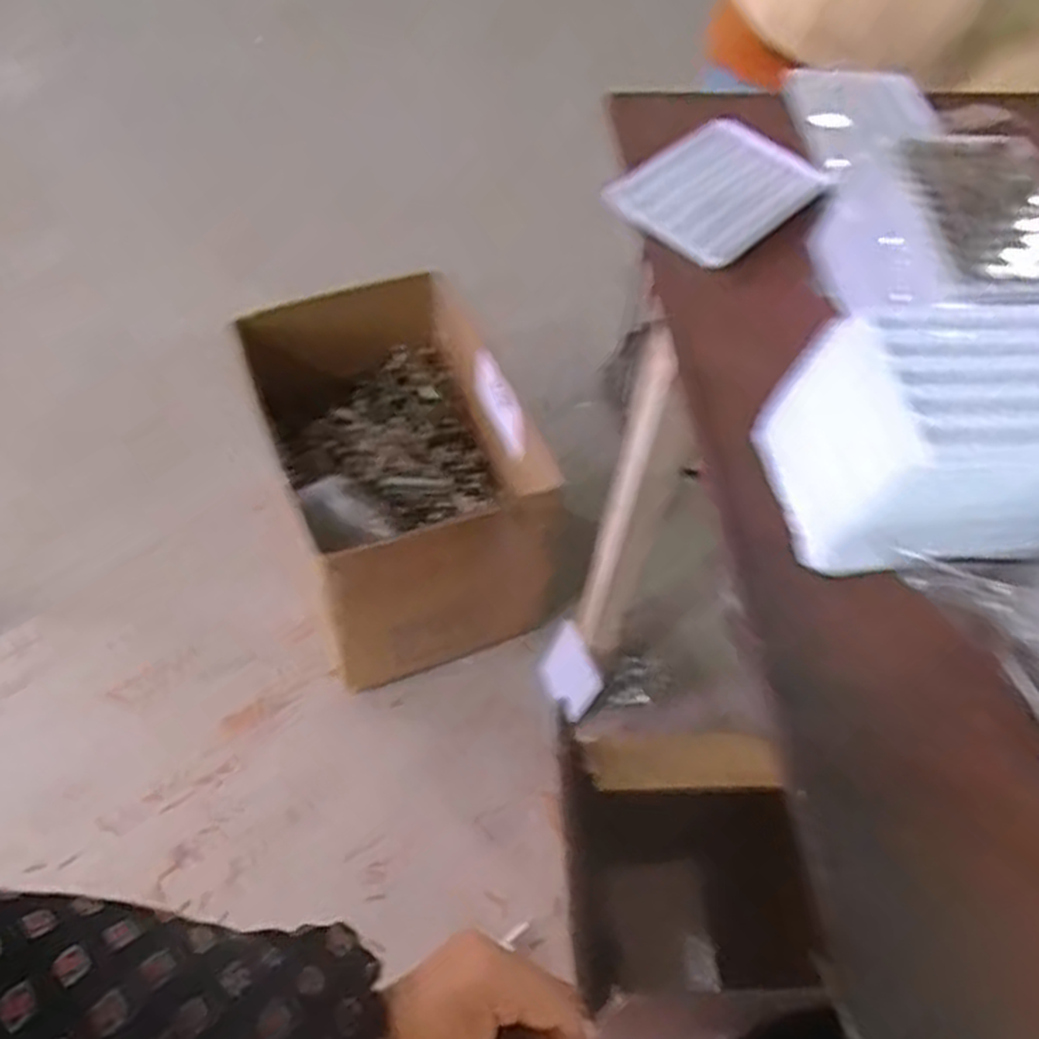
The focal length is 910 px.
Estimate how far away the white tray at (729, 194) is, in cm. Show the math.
Endpoints: (602, 197), (828, 179)
Physical span ≈ 15.4 cm
Span in the image = √((828 − 602)² + (197 − 179)²) = 227 px
Depth = focal length × physical span ÷ span in the image = 910 × 15.4 ÷ 227 = 61.7 cm
